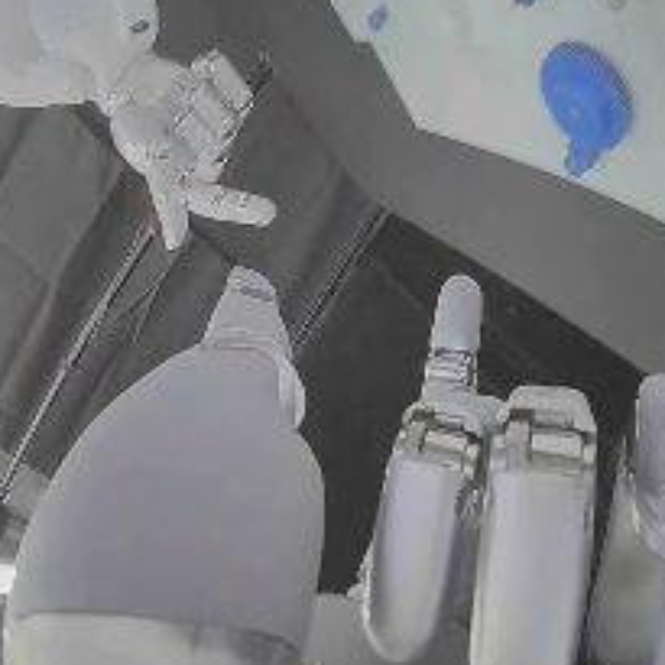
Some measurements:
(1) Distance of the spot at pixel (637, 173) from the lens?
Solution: approximately 22 cm
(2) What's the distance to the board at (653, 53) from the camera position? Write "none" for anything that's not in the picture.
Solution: approximately 16 cm
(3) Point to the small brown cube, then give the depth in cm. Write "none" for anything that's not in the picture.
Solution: none
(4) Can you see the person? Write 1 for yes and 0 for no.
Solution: 0
